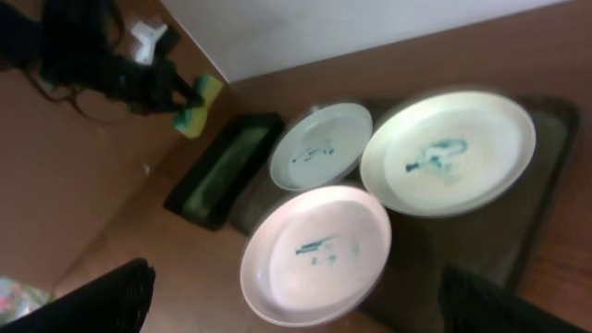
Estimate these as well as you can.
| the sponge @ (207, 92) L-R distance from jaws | Left by 14 cm |
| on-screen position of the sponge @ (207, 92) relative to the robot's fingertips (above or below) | Above |
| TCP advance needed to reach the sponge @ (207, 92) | 41 cm |
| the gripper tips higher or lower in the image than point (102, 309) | Higher |
